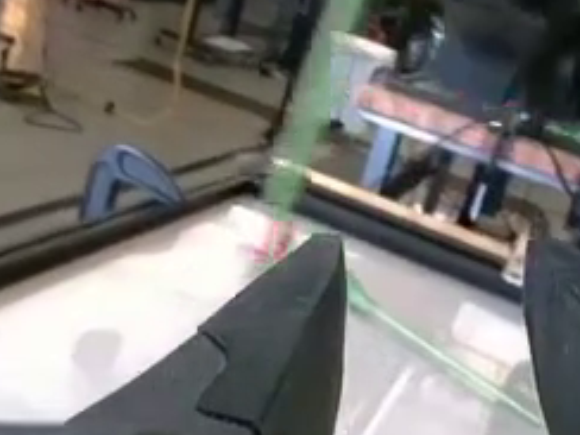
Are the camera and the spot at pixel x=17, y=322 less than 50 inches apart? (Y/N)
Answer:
Y.
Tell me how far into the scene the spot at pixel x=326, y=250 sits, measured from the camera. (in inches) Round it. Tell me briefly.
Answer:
Estimated at 4 inches.
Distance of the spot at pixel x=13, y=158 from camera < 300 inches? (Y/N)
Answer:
Y.
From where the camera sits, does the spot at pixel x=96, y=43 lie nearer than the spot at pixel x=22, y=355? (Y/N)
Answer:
N.
